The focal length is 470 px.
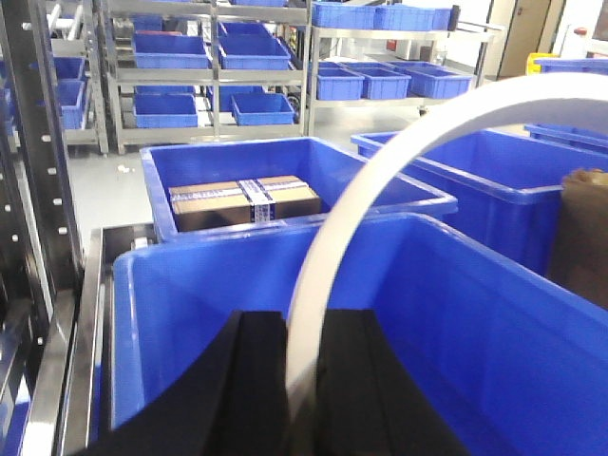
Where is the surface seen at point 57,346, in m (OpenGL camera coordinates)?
(-0.289, -0.171, -0.579)

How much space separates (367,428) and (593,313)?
32.0cm

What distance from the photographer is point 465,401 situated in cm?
45.4

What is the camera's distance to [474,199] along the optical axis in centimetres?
66.0

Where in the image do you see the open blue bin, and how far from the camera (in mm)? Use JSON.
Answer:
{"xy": [190, 313], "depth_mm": 448}

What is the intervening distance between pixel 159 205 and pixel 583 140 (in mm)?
930

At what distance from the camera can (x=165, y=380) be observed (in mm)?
447

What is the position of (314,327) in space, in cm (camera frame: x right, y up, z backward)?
(0.5, -2.6, -10.1)

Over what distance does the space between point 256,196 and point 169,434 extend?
758 mm

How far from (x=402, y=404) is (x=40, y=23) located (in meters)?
0.702

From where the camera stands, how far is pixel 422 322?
513 mm

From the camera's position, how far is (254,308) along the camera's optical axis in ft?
1.599

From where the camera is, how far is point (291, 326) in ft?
0.338

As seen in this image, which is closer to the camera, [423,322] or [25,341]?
[423,322]

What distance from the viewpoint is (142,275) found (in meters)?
0.411

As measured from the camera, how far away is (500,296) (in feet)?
1.309

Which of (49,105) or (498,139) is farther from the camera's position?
(498,139)

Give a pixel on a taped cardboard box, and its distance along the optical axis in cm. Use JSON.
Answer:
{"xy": [245, 201], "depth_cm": 79.8}
